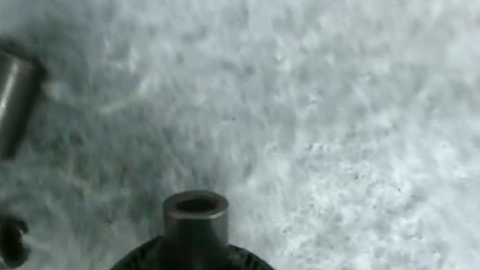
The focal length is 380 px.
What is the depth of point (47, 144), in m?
0.14
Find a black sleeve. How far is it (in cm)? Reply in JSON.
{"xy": [195, 231], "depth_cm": 10.5}
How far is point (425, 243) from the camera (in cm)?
13.0
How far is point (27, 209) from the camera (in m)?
0.15
